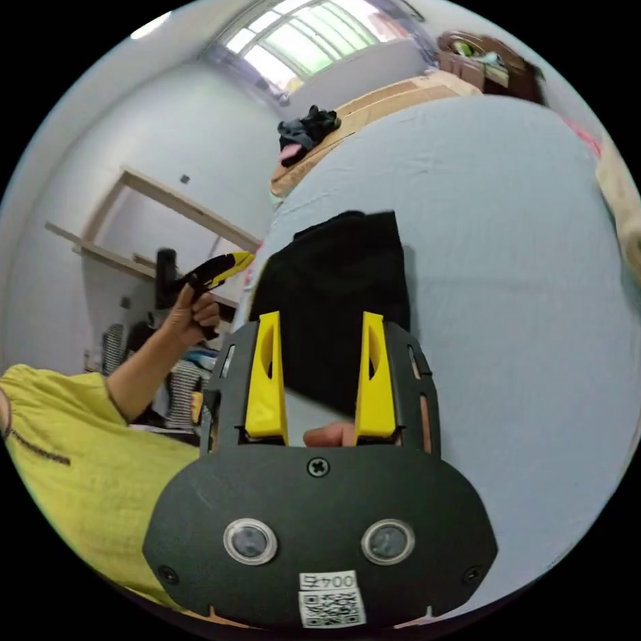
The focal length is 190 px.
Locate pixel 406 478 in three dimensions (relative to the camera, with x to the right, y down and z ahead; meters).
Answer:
(0.024, 0.045, 0.040)

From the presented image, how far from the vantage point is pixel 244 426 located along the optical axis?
0.061m

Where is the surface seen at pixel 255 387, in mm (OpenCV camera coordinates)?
(-27, 27, 73)

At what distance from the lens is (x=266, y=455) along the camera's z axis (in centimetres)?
4.6

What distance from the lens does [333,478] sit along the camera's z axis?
42 mm

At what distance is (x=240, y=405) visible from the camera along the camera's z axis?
0.067m

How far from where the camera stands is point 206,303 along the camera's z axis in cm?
30.6

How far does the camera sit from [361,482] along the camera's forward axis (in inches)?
1.58

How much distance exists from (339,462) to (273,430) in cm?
2.6

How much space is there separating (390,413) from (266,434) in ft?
0.153

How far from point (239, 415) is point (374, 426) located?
50mm

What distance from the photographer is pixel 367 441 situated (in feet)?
0.199

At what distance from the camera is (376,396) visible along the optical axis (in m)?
0.070

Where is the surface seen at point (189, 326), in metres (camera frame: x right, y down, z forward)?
(-0.246, 0.011, 0.310)

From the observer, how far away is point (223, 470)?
4.1 centimetres

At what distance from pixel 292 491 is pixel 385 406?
1.77 inches
